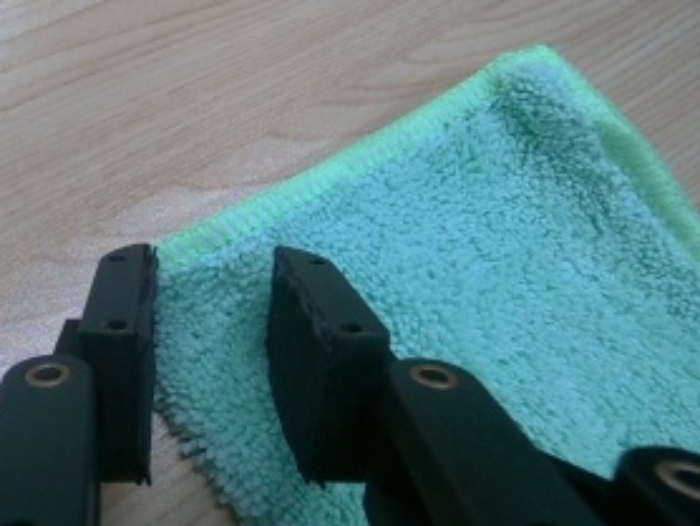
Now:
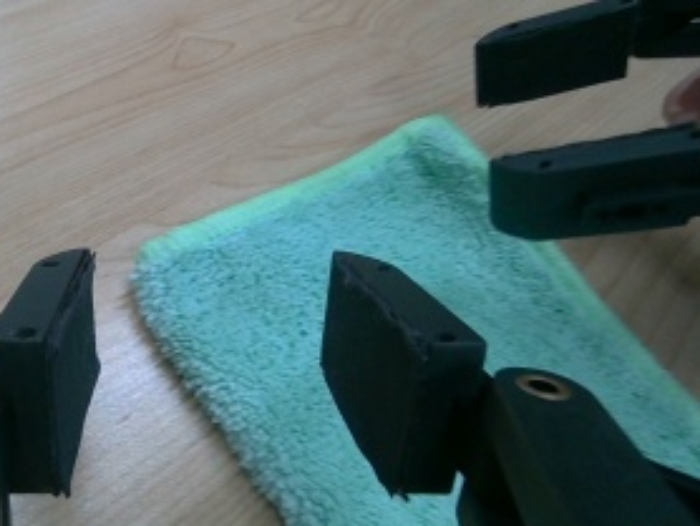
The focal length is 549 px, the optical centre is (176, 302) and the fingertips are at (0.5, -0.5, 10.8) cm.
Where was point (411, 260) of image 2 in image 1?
[502, 259]
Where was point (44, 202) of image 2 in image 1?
[45, 155]
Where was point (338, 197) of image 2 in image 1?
[399, 173]
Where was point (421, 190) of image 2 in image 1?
[514, 155]
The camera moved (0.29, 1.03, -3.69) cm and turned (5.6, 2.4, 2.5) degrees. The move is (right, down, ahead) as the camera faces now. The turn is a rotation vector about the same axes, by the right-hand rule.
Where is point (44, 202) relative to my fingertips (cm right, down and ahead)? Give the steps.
Same point in image 1: (45, 155)
Lens distortion: small
Without the rotation = (45, 155) rotated by (-5.6, -2.4, -2.5) degrees = (18, 216)
Disparity in x = 18 - 44 = -26 px
Pixels from centre = 18 - 176 = -158 px
Depth = (focal length * move right - pixels from centre * move ahead) / disparity = (549 * 0.29 - (-158) * (-3.69)) / (-26) = (159.21 - 583.02) / (-26) = -423.81 / (-26) = 16.3 cm
Right of the camera = (x - centre x) * depth / focal length = (44 - 176) * 16.3 / 549 = -3.9 cm
Down from the camera = (y - centre y) * depth / focal length = (202 - 302) * 16.3 / 549 = -3.0 cm
Offset = (right, down, depth) - fingertips = (-3.9, -3.0, 16.3) - (0.5, -0.5, 10.8) = (-4.4, -2.5, 5.5) cm
If I closed now, would that point be between the fingertips? no
